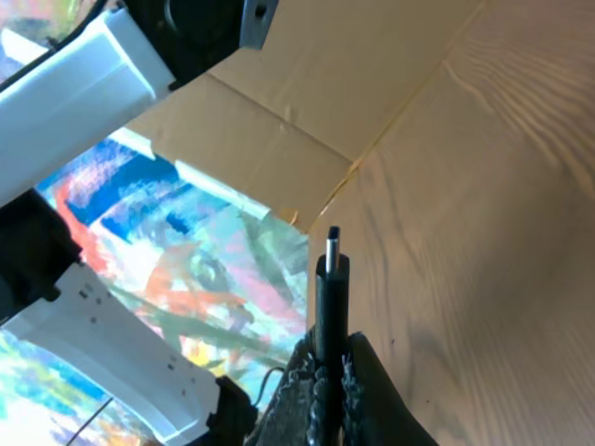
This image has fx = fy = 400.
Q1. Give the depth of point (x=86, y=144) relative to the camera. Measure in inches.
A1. 10.3

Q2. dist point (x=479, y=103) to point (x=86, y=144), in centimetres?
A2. 48.9

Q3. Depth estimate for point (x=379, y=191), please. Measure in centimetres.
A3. 69.5

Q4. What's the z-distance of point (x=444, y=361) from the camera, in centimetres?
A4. 37.2

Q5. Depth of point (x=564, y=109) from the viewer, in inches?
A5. 15.2

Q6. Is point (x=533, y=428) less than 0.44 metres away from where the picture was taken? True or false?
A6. true

